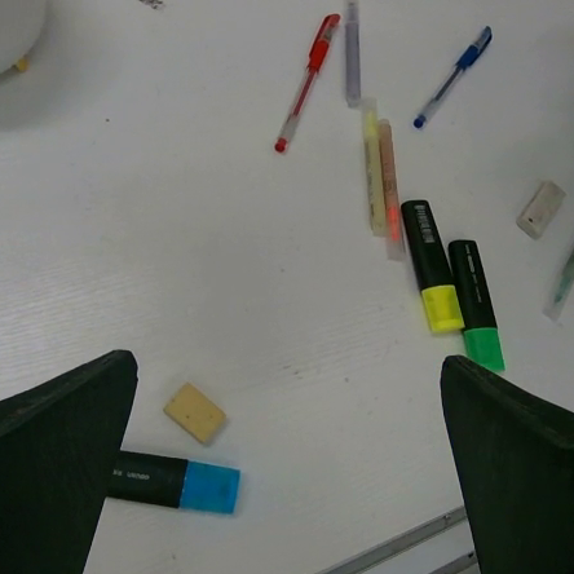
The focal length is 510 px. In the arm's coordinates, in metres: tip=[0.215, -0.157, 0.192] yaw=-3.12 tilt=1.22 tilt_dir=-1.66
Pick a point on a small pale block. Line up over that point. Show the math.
Small pale block: pixel (189, 407)
Spot straight below the gripper: (216, 420)
Offset right in the picture: about -0.016 m
Offset up in the picture: about 0.006 m
Picture right, in the arm's axes = (cos(yaw), sin(yaw)) = (cos(-3.12), sin(-3.12)) = (-1.000, -0.022)
Picture up, in the arm's axes = (-sin(yaw), cos(yaw)) = (0.022, -1.000)
Move = offset right * picture right + offset up * picture up = -0.016 * (-1.000, -0.022) + 0.006 * (0.022, -1.000) = (0.016, -0.006) m
New position = tip + move = (0.215, -0.157) + (0.016, -0.006) = (0.231, -0.163) m
Length of the move = sqrt(0.016^2 + (-0.006)^2) = 0.017 m
Already lined up (within 0.02 m)? 0.017 < 0.02, so yes
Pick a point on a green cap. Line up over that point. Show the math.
Green cap: pixel (482, 343)
Spot straight below the gripper: (216, 420)
Offset right in the picture: about 0.186 m
Offset up in the picture: about 0.059 m
Picture right, in the arm's axes = (cos(yaw), sin(yaw)) = (cos(-3.12), sin(-3.12)) = (-1.000, -0.022)
Picture up, in the arm's axes = (-sin(yaw), cos(yaw)) = (0.022, -1.000)
Move = offset right * picture right + offset up * picture up = 0.186 * (-1.000, -0.022) + 0.059 * (0.022, -1.000) = (-0.185, -0.063) m
New position = tip + move = (0.215, -0.157) + (-0.185, -0.063) = (0.030, -0.220) m
Length of the move = sqrt((-0.185)^2 + (-0.063)^2) = 0.195 m
Already lined up (within 0.02 m)? 0.195 >= 0.02, so no
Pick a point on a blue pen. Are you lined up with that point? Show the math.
Blue pen: pixel (471, 54)
Spot straight below the gripper: (216, 420)
Offset right in the picture: about 0.211 m
Offset up in the picture: about 0.332 m
Picture right, in the arm's axes = (cos(yaw), sin(yaw)) = (cos(-3.12), sin(-3.12)) = (-1.000, -0.022)
Picture up, in the arm's axes = (-sin(yaw), cos(yaw)) = (0.022, -1.000)
Move = offset right * picture right + offset up * picture up = 0.211 * (-1.000, -0.022) + 0.332 * (0.022, -1.000) = (-0.204, -0.337) m
New position = tip + move = (0.215, -0.157) + (-0.204, -0.337) = (0.011, -0.494) m
Length of the move = sqrt((-0.204)^2 + (-0.337)^2) = 0.394 m
Lined up (within 0.02 m)? 0.394 >= 0.02, so no
